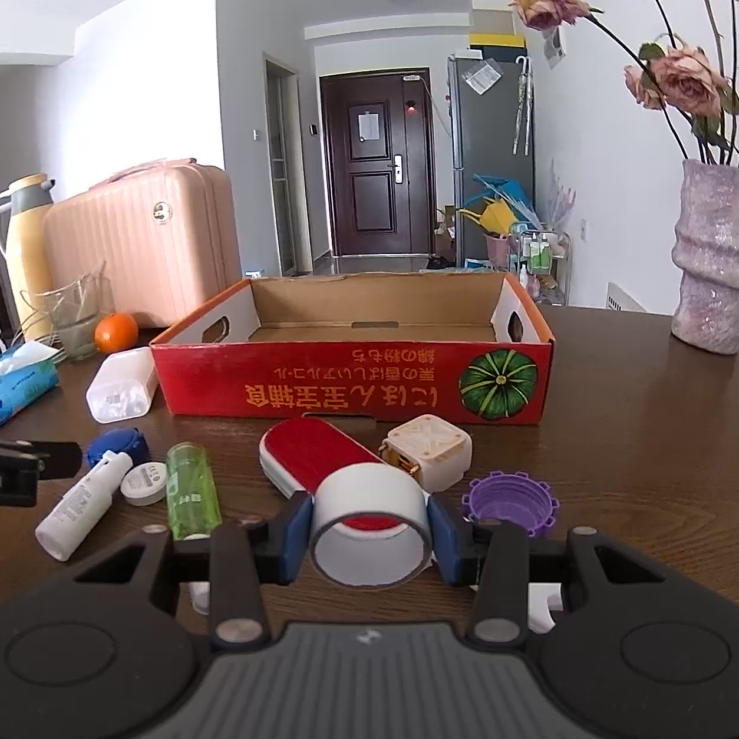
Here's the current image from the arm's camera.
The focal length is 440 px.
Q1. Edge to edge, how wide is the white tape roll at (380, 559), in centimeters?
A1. Approximately 3.3 cm.

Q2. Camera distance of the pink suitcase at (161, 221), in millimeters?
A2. That's 499 mm.

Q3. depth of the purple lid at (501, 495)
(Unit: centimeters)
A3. Depth: 23.7 cm.

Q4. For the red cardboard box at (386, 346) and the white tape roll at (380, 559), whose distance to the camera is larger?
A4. The farther one is the red cardboard box.

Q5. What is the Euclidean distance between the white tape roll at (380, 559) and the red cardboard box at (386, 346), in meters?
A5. The distance is about 0.192 m.

